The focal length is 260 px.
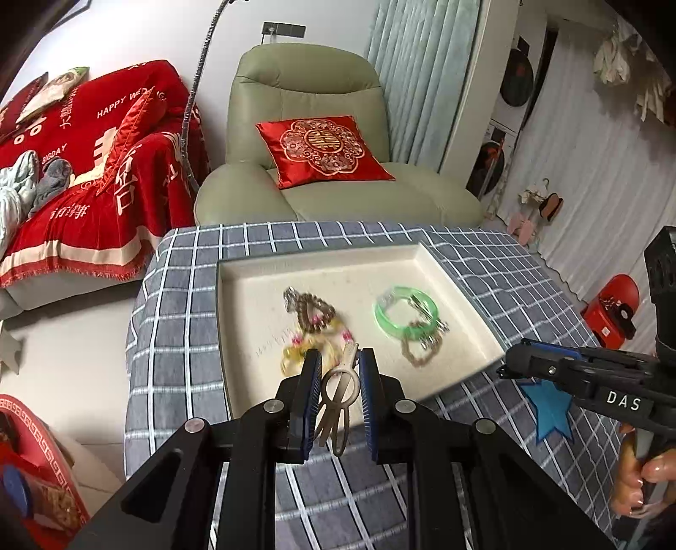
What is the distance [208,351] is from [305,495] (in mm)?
164

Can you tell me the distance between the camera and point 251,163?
2.755ft

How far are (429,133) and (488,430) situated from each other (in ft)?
4.228

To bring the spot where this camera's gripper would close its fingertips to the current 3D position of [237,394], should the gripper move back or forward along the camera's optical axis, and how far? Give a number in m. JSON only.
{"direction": "forward", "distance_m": 0.073}

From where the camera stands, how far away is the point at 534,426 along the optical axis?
216 mm

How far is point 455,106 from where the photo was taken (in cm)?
91.3

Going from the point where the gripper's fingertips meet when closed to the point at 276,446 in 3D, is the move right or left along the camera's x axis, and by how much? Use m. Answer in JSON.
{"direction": "left", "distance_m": 0.019}

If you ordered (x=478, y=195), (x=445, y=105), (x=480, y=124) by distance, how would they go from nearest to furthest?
(x=445, y=105) → (x=480, y=124) → (x=478, y=195)

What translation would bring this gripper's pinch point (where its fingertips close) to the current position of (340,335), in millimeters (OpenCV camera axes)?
(-1, 13, 138)

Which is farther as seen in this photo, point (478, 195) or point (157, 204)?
point (478, 195)

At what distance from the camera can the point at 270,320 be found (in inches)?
10.67

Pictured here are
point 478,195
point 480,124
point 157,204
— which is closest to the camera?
point 157,204

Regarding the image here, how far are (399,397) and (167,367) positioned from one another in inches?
8.94

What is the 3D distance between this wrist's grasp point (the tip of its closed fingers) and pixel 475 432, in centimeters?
8.0

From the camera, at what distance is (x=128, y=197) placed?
51.6 cm

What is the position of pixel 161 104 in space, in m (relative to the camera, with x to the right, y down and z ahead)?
(-0.689, -0.707, 0.628)

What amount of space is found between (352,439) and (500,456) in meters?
0.171

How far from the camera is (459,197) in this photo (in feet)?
2.797

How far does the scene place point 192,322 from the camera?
249mm

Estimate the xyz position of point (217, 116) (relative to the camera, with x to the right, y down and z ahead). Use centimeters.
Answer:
(-67.8, -94.9, 108.6)

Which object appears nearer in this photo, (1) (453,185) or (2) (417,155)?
(1) (453,185)

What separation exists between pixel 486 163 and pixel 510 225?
83.4 centimetres

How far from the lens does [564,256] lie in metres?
1.636

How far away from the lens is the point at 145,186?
54.0 centimetres

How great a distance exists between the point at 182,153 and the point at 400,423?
2.702ft

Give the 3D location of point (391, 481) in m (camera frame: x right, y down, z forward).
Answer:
(0.042, 0.161, 0.173)
